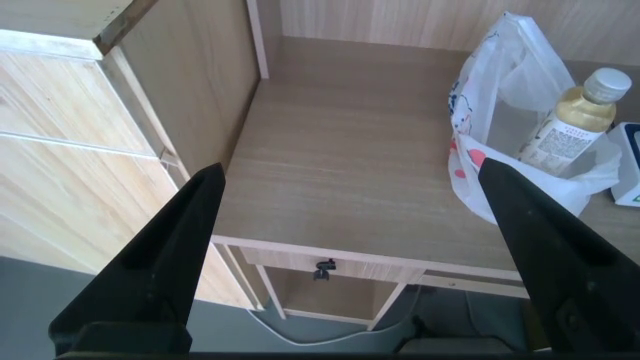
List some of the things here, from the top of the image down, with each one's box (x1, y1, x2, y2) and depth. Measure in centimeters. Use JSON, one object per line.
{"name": "wooden drawer cabinet", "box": [0, 0, 261, 309], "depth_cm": 31.2}
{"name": "white plastic bag", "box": [448, 13, 621, 224], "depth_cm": 56.1}
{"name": "plastic bottle", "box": [516, 68, 631, 176], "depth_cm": 38.7}
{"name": "wooden drawer cabinet", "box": [242, 247, 424, 283], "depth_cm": 51.6}
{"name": "wooden drawer cabinet", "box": [257, 265, 406, 330], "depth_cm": 96.9}

